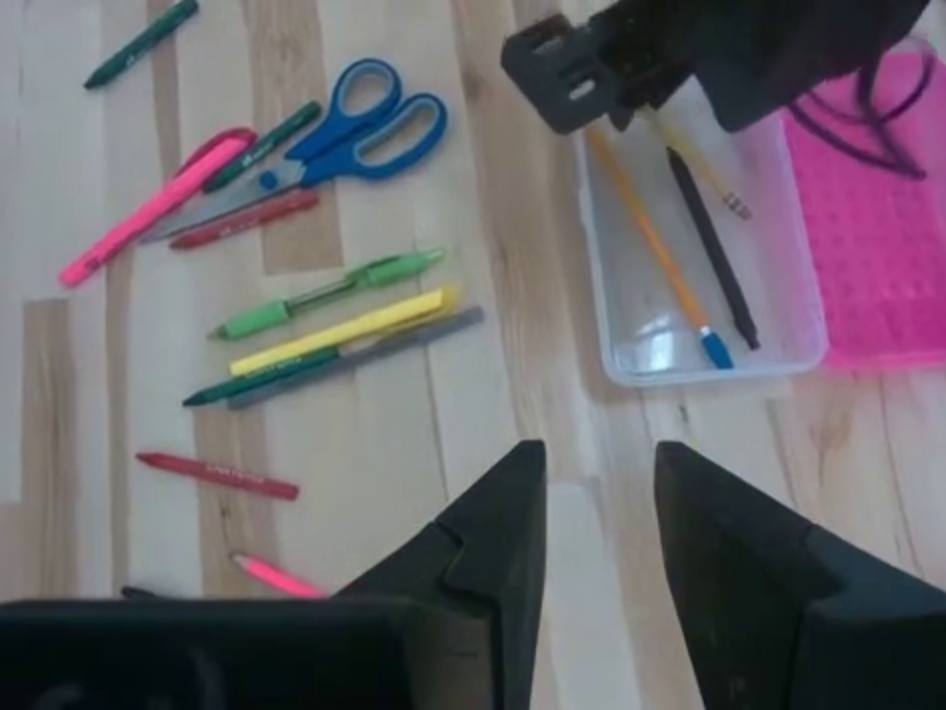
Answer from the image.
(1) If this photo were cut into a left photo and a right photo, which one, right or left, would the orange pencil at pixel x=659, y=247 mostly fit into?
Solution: right
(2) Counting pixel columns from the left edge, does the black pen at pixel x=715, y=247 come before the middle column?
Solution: no
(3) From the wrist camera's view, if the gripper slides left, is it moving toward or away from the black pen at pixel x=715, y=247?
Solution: away from
